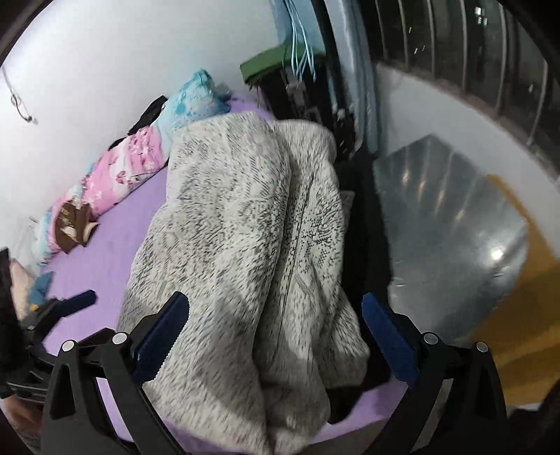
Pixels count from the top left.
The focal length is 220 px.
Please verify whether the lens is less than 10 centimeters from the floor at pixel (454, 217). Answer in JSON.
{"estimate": false}
